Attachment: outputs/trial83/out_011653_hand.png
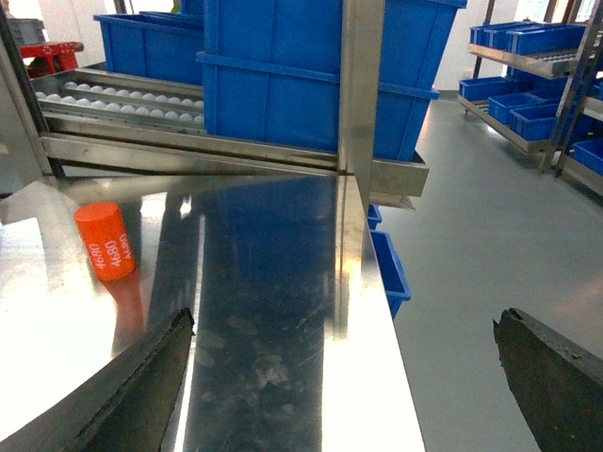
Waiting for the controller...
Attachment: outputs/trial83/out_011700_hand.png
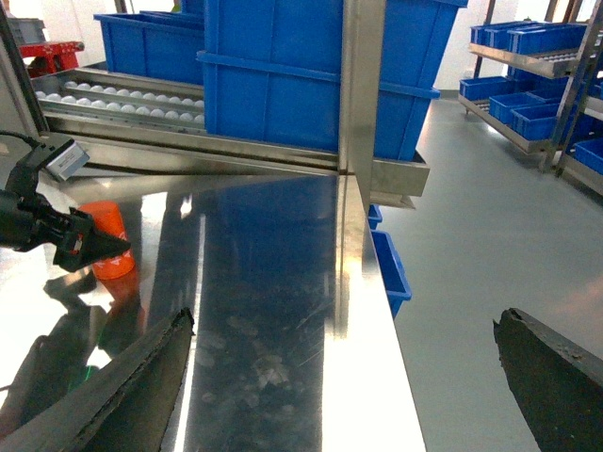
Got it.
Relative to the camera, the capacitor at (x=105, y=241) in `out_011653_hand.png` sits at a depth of 424 millimetres.
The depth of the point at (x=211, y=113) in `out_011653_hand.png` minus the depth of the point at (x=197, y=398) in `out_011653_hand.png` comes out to 476 millimetres.
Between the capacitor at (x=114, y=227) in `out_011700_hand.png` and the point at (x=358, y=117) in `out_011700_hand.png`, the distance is 453 millimetres.
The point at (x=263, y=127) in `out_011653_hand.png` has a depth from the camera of 799 millimetres.
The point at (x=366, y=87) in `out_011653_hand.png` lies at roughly 657 millimetres from the camera.
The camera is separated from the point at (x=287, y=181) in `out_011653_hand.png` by 724 millimetres.
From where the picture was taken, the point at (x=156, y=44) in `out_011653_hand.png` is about 1130 millimetres away.
